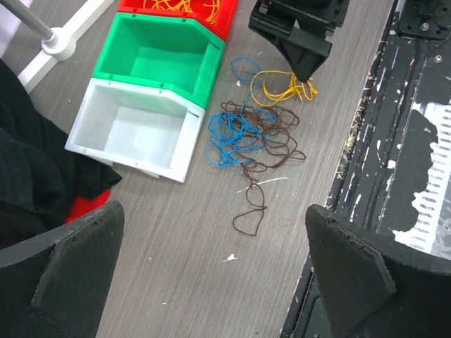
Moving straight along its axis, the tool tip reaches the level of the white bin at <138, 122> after 32.0 cm.
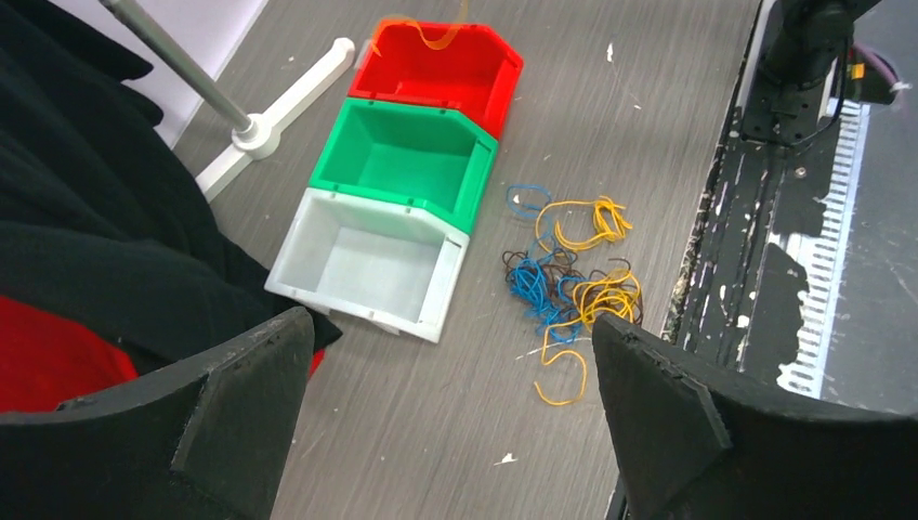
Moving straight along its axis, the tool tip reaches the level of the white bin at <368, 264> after 26.8 cm.
